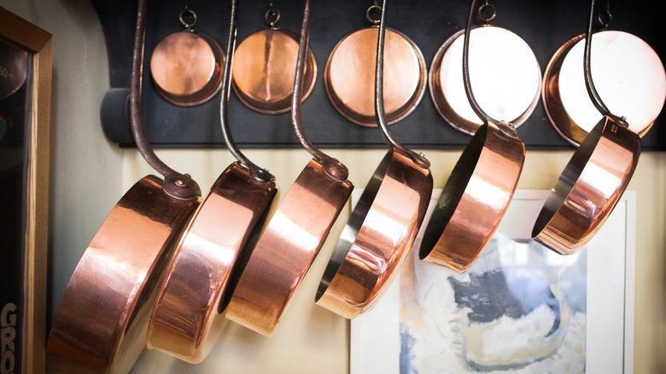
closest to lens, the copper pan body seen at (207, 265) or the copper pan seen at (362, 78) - The copper pan body
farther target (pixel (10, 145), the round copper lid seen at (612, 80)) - The round copper lid seen at (612, 80)
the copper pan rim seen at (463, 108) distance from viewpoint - 24.1 inches
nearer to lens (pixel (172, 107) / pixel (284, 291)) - Pixel (284, 291)
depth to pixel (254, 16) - 24.4 inches
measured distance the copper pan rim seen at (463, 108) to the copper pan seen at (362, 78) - 5.0 inches
